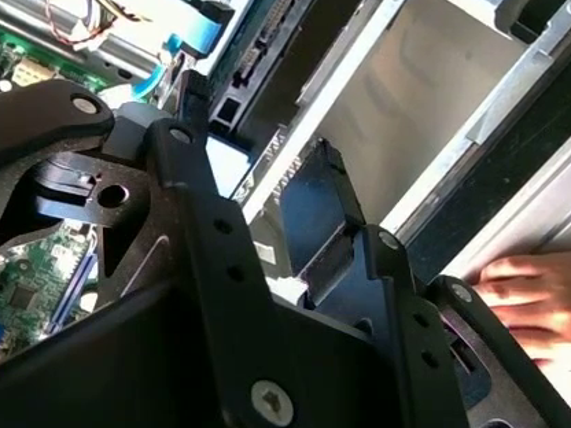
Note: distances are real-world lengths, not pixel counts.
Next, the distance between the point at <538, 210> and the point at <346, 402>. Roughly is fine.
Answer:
0.38 meters.
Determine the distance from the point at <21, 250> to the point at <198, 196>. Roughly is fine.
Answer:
0.31 meters.
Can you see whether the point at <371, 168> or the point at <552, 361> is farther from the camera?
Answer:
The point at <552, 361>.
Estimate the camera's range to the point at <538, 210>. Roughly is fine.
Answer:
0.42 meters.
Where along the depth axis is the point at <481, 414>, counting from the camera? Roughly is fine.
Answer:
0.11 meters.
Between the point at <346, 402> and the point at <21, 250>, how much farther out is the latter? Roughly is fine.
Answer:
0.28 meters.
